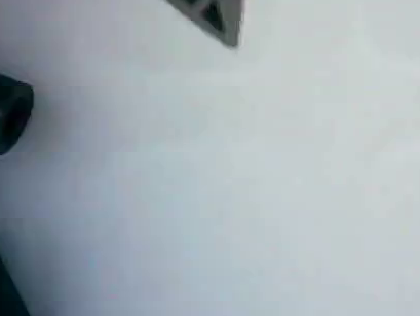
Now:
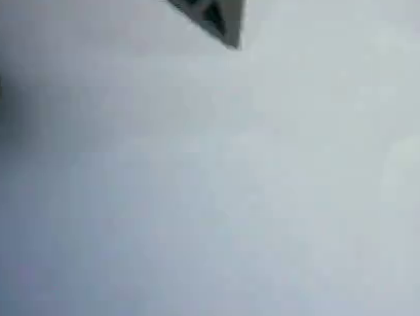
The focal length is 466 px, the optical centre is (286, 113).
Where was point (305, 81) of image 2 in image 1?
[298, 86]
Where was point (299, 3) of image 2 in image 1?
[291, 18]
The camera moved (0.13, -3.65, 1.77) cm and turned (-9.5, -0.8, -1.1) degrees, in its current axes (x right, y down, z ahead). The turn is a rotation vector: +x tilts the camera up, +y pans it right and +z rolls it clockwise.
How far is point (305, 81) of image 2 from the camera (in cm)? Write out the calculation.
In image 1: (298, 86)
Lens distortion: small
Without the rotation = (298, 86) rotated by (9.5, 0.8, 1.1) degrees = (306, 7)
Disparity in y = 7 - 81 = -74 px
Pixels from centre = 7 - 113 = -106 px
Depth = (focal length * move down - pixels from centre * move ahead) / disparity = (466 * (-3.65) - (-106) * 1.77) / (-74) = (-1700.9 - (-187.62)) / (-74) = -1513.28 / (-74) = 20.4 cm
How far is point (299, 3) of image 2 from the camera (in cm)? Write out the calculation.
In image 1: (291, 18)
Lens distortion: small
Without the rotation = (291, 18) rotated by (9.5, 0.8, 1.1) degrees = (301, -66)
Disparity in y = -66 - 3 = -69 px
Pixels from centre = -66 - 113 = -179 px
Depth = (focal length * move down - pixels from centre * move ahead) / disparity = (466 * (-3.65) - (-179) * 1.77) / (-69) = (-1700.9 - (-316.83)) / (-69) = -1384.07 / (-69) = 20.1 cm
